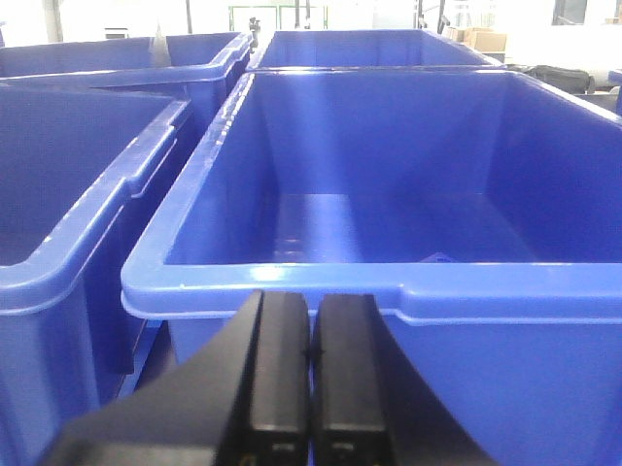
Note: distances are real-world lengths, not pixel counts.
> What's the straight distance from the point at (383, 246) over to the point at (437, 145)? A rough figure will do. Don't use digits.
Eighteen centimetres
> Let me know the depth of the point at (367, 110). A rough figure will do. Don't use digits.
Sixty-three centimetres
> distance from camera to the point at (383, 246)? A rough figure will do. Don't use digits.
Fifty-four centimetres
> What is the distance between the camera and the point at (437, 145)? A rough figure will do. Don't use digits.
Sixty-four centimetres
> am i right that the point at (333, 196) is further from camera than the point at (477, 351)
Yes
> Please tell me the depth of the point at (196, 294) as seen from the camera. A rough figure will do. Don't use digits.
Twenty centimetres
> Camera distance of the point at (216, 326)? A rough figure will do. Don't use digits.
Twenty centimetres
